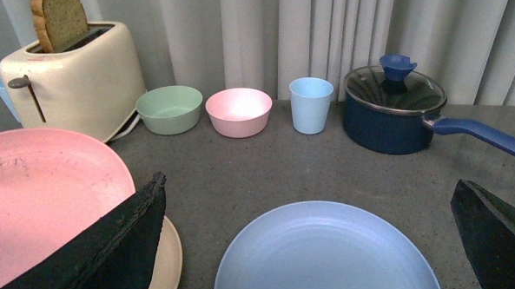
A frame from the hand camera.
Would the gripper have to move left or right to meet the pink plate at (62,179)?
Answer:
Left.
Robot, how far forward along the tool axis is the pink plate at (62,179) from your fingertips? (Unit: cm)
Answer:
18.0 cm.
